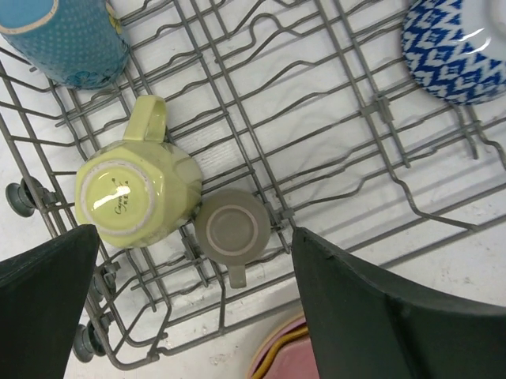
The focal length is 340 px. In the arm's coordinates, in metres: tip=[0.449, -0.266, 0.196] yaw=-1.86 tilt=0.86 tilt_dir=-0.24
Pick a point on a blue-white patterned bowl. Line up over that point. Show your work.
Blue-white patterned bowl: pixel (66, 33)
Spot straight below the gripper: (209, 211)
Offset right in the picture ≈ -0.096 m
Offset up in the picture ≈ 0.124 m
Picture right, in the arm's axes = (cos(yaw), sin(yaw)) = (cos(-1.86), sin(-1.86)) = (-0.285, -0.958)
Picture up, in the arm's axes = (-sin(yaw), cos(yaw)) = (0.958, -0.285)
Move = offset right * picture right + offset up * picture up = -0.096 * (-0.285, -0.958) + 0.124 * (0.958, -0.285) = (0.146, 0.057) m
Target = tip + move = (0.449, -0.266) + (0.146, 0.057) = (0.595, -0.209) m
Length of the move = sqrt(0.146^2 + 0.057^2) = 0.157 m
Lined up before the move (within 0.02 m)? 0.157 >= 0.02, so no
